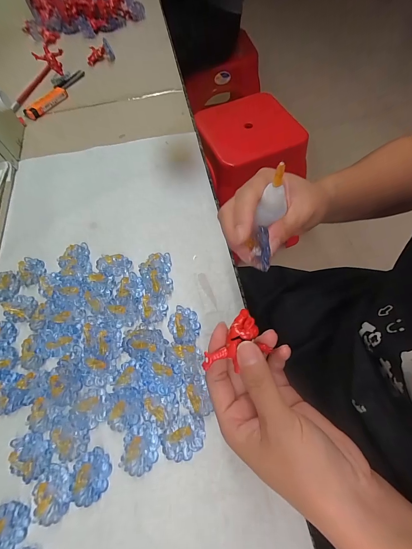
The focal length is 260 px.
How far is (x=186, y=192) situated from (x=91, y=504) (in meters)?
0.329

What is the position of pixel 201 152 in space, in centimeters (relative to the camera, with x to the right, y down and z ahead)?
(-0.7, -18.1, 39.4)

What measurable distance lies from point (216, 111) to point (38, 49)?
47.5 centimetres

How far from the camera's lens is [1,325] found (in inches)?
10.92

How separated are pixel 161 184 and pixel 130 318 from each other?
18.9 centimetres

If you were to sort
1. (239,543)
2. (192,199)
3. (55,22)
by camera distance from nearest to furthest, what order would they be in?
(239,543)
(192,199)
(55,22)

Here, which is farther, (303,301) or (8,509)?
(303,301)

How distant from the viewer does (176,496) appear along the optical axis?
209mm

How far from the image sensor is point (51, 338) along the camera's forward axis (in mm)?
260

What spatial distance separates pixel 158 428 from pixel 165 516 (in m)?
0.060

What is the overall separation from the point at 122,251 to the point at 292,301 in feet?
0.774

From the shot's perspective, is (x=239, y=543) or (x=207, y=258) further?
(x=207, y=258)

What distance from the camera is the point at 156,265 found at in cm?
30.1

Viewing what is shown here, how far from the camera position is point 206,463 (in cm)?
21.6

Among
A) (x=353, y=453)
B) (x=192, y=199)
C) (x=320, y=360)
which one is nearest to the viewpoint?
(x=353, y=453)

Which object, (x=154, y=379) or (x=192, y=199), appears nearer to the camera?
(x=154, y=379)

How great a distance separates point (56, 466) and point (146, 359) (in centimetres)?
10.8

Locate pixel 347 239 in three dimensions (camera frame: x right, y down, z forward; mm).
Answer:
(212, -53, 397)

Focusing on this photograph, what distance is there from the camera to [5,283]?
30.0 centimetres

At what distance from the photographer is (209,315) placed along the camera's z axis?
27.4 cm

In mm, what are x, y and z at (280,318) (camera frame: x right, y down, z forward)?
(102, 60, 360)

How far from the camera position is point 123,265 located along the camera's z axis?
0.987ft

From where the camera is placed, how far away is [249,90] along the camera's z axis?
1072mm
